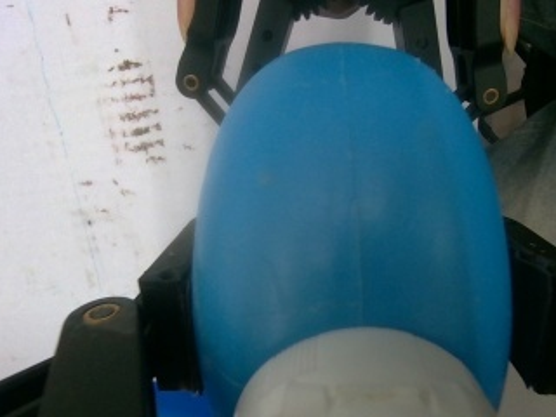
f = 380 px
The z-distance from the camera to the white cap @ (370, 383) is 1.9 in.
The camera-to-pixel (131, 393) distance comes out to 2.1 in.
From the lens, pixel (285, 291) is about 2.5 in away.
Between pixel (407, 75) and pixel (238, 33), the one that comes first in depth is pixel (407, 75).
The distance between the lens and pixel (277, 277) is 2.6 in.
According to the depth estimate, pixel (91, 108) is 11.1 in from the camera.
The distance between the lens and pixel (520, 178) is 14.9 in.
